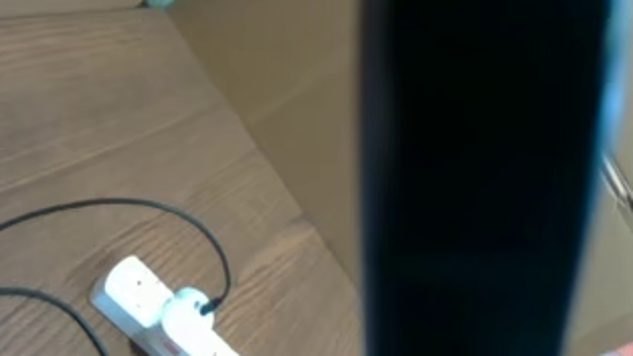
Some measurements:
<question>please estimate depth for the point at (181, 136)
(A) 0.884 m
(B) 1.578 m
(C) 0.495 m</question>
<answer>A</answer>
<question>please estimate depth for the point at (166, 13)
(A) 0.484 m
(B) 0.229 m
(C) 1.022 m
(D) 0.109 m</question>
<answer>C</answer>
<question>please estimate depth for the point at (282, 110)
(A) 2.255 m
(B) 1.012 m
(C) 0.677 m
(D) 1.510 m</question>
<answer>B</answer>
